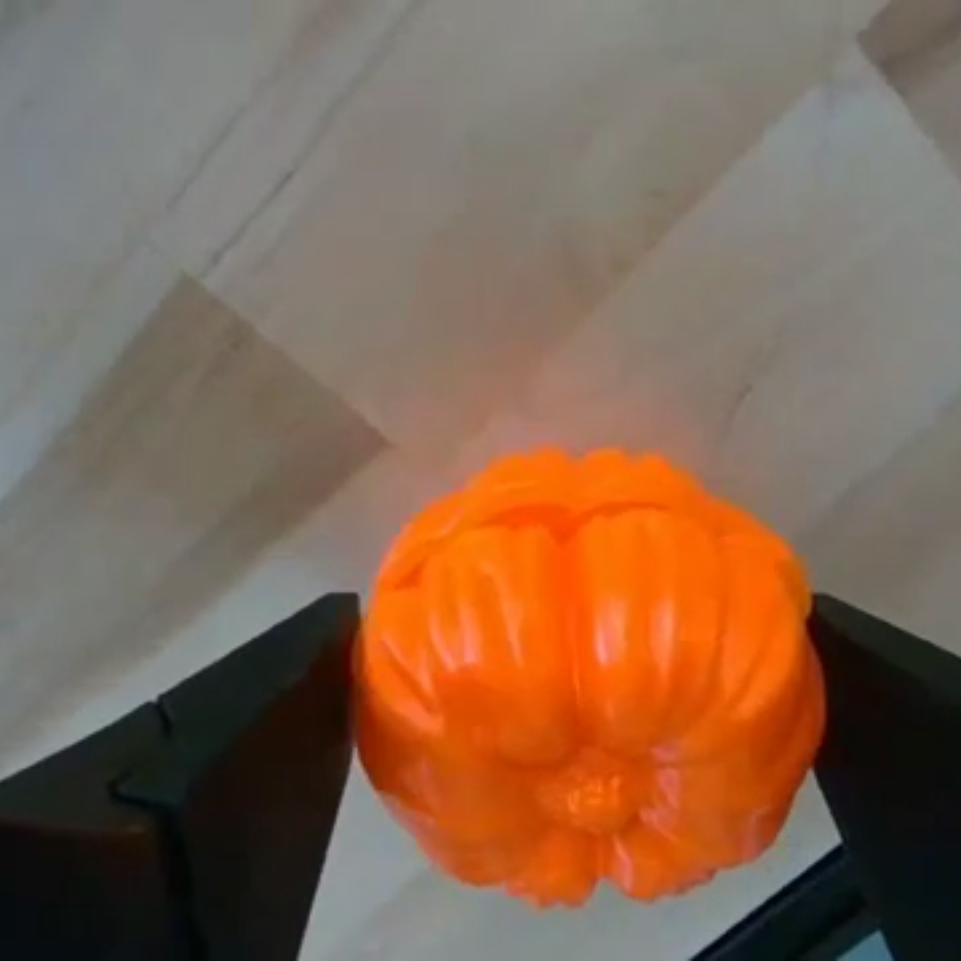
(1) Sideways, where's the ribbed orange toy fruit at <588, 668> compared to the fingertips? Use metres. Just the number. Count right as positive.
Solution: -0.003
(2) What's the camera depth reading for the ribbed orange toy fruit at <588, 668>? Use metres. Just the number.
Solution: 0.080
